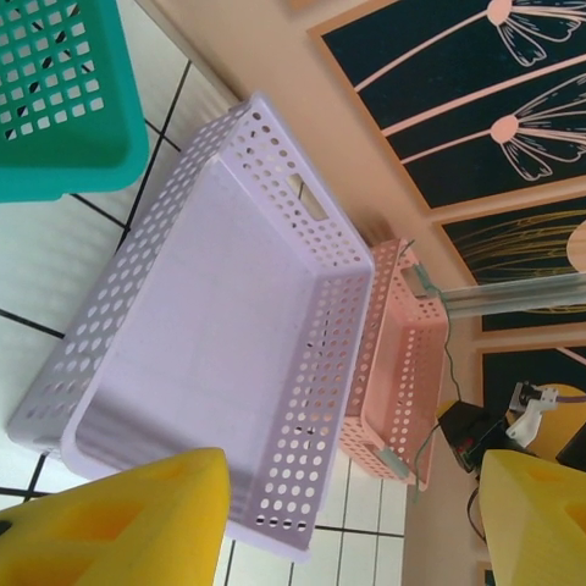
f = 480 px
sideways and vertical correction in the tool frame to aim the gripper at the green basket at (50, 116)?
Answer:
18.2 centimetres to the left and 4.1 centimetres up
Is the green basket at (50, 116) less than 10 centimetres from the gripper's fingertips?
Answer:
No
